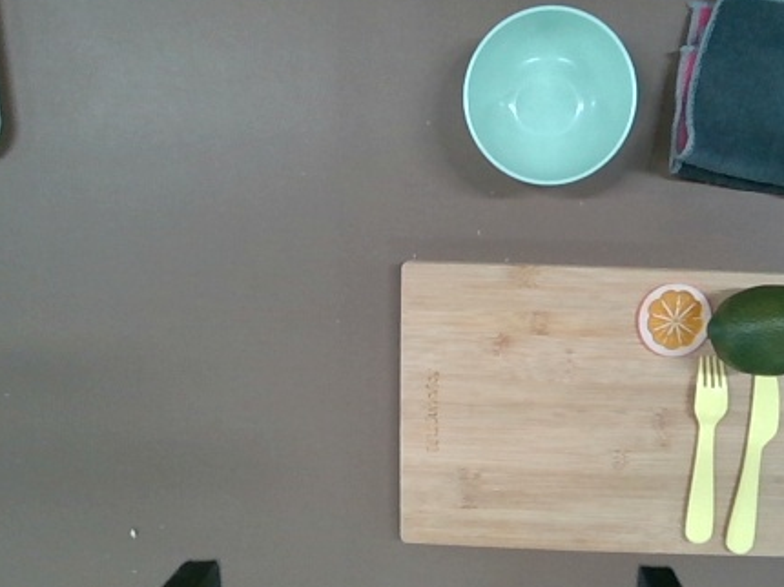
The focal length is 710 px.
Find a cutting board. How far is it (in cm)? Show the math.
Pixel: (597, 405)
Edges: (604, 551), (612, 269)
Span in pixels = √((612 - 604)² + (551 - 269)²) = 282 px
Real span ≈ 23.7 cm
Depth = focal length · real span / span in pixels = 710 · 23.7 / 282 = 59.7 cm
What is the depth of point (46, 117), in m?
0.55
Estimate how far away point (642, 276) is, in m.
0.55
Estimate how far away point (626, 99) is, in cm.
48.7
